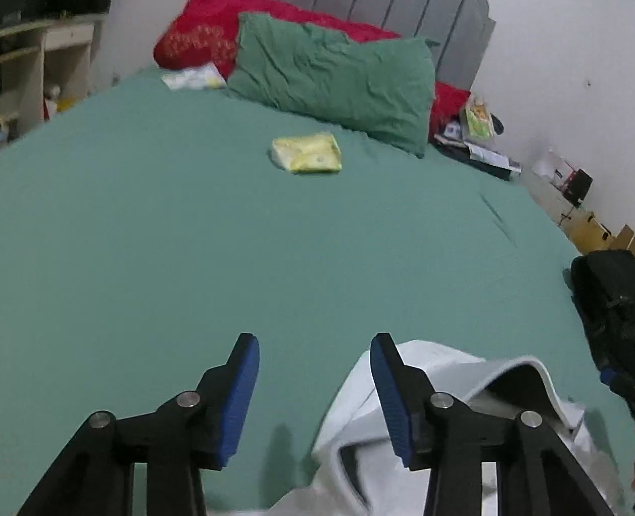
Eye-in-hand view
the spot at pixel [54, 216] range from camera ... 26.2cm
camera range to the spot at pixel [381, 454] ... 17.2cm
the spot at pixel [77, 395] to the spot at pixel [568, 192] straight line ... 233.7cm
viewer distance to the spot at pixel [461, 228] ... 52.8cm
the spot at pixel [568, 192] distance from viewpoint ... 151.7cm
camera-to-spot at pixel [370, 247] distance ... 39.0cm
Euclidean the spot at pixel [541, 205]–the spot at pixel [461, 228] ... 164.6cm
